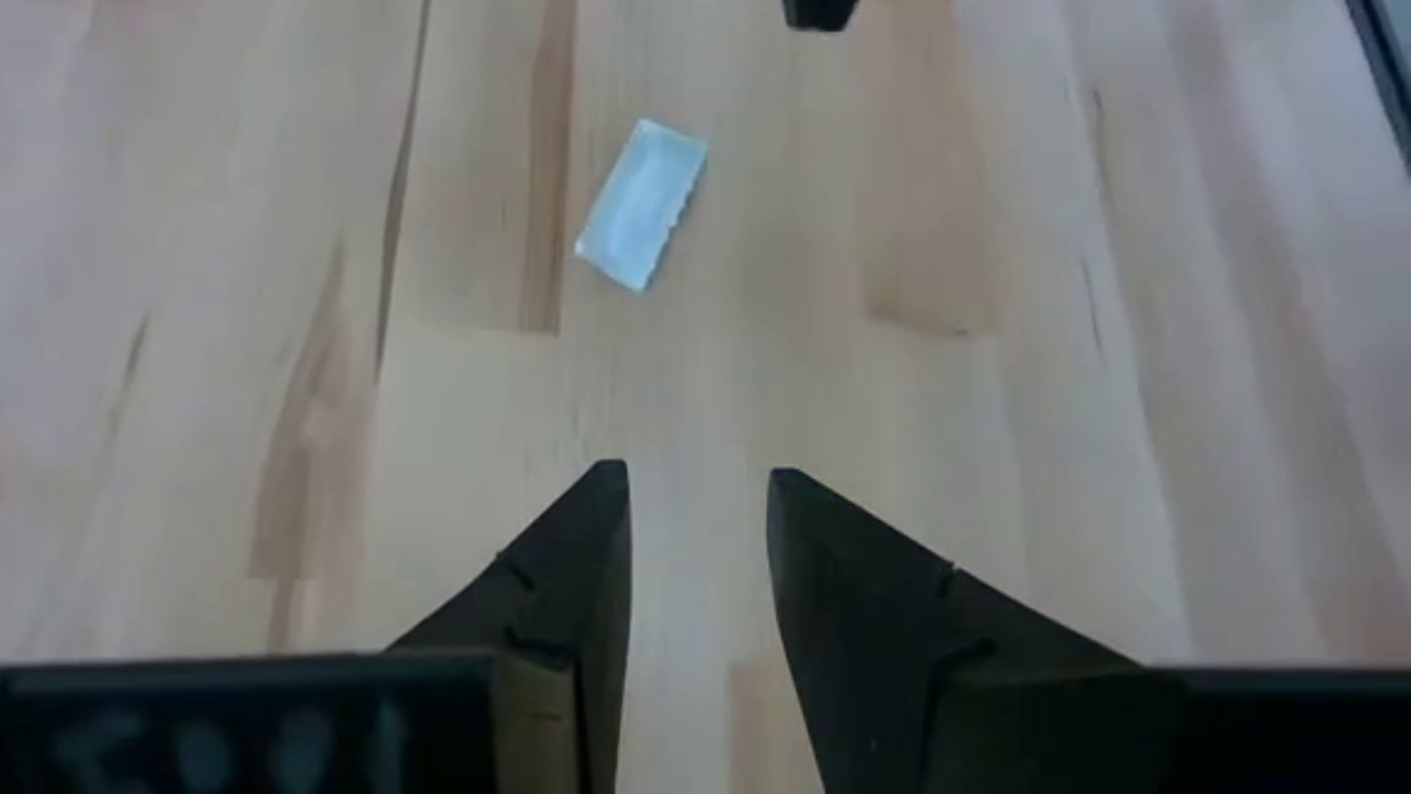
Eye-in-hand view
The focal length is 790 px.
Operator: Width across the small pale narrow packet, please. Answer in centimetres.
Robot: 2.2
